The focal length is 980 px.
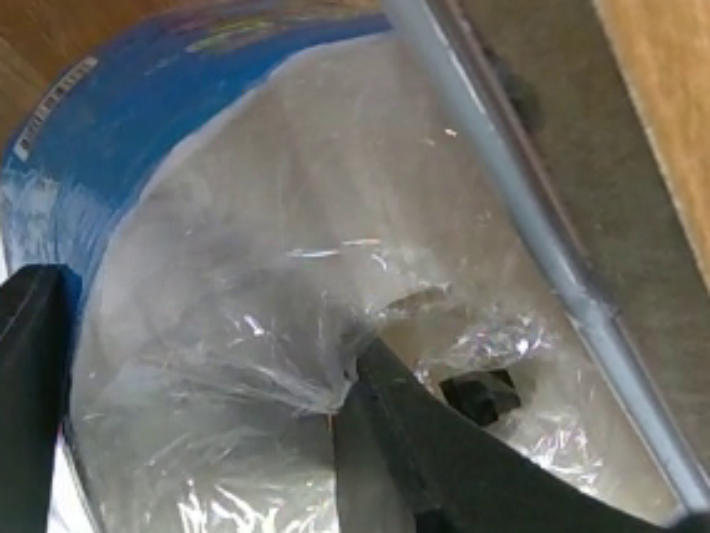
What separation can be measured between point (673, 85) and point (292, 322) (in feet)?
0.233

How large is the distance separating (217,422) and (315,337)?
0.052 ft

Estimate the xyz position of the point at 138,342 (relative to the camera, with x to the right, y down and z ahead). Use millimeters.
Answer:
(-26, 9, 117)

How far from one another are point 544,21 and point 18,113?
17.5cm

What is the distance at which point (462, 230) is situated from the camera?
0.125 meters

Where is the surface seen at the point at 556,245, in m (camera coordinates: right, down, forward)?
(0.014, -0.002, 0.073)

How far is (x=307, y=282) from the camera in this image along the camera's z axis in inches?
4.72

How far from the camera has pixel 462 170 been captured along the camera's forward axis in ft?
0.403

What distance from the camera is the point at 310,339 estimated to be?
121mm

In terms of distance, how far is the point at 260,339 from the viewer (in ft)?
0.393

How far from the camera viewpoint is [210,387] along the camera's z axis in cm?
11.9

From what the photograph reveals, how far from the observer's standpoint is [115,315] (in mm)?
116

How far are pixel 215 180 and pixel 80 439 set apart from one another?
0.034 metres

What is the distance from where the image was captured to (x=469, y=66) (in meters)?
0.057

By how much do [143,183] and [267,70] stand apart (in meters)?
0.020

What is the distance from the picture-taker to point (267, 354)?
0.120 meters

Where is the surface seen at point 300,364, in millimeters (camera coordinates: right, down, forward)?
(-7, 12, 122)
